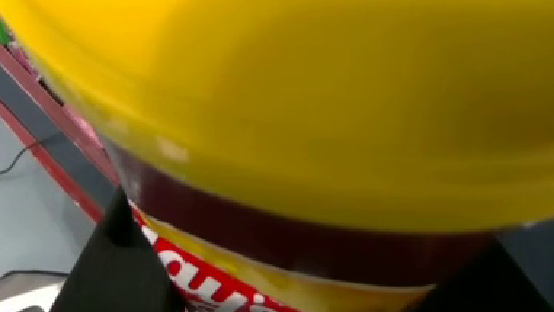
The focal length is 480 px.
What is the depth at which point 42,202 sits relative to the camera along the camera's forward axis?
1187mm

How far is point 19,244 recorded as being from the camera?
115.4 centimetres

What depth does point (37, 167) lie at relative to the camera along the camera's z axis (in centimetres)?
120.7

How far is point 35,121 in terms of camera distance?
3.851ft

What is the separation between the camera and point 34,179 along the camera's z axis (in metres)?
1.200

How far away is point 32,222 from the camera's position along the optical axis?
1.172 m

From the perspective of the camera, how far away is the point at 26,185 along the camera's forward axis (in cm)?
119.5
